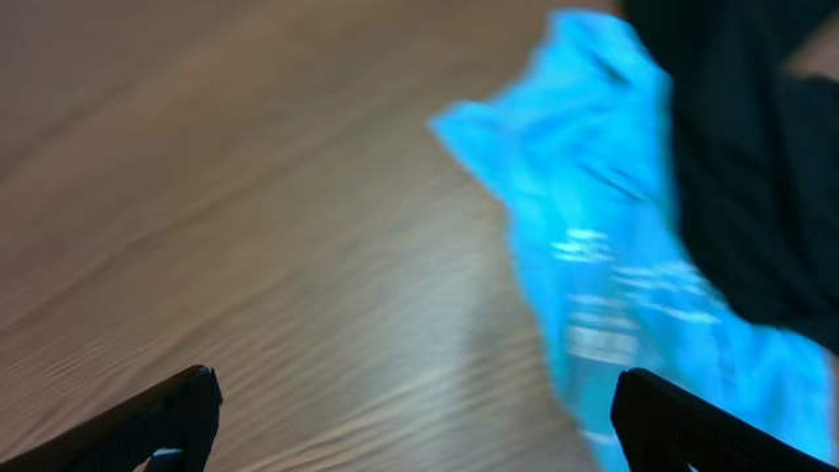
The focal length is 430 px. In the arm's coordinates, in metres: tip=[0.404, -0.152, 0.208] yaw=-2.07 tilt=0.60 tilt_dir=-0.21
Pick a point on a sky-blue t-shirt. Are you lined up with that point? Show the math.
Sky-blue t-shirt: at (590, 264)
Where the gripper would land if lowered vertically: (475, 326)
Error right in the picture ~ 0.081 m
Error up in the picture ~ 0.044 m
Picture right, in the arm's axes = (cos(yaw), sin(yaw)) = (cos(-2.07), sin(-2.07)) = (-0.479, -0.878)
Picture up, in the arm's axes = (-sin(yaw), cos(yaw)) = (0.878, -0.479)
Move = error right * picture right + error up * picture up = 0.081 * (-0.479, -0.878) + 0.044 * (0.878, -0.479) = (0.000, -0.092) m
New position = tip + move = (0.404, -0.152) + (0.000, -0.092) = (0.404, -0.244) m
Distance to move = sqrt(0.000**2 + (-0.092)**2) = 0.092 m
Lined up (within 0.02 m)? 0.092 >= 0.02, so no
